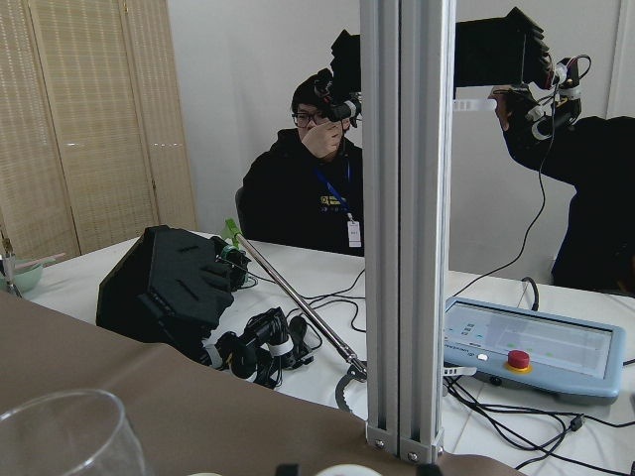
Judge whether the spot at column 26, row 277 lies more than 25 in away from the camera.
yes
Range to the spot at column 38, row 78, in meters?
Roughly 1.768 m.
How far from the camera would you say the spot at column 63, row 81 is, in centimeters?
Roughly 185.5 cm.
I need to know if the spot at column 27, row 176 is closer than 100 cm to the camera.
no
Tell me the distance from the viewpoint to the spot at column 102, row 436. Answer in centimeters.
Approximately 21.2 cm.
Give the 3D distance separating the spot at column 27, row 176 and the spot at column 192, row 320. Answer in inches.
Roughly 52.9 in in a straight line.
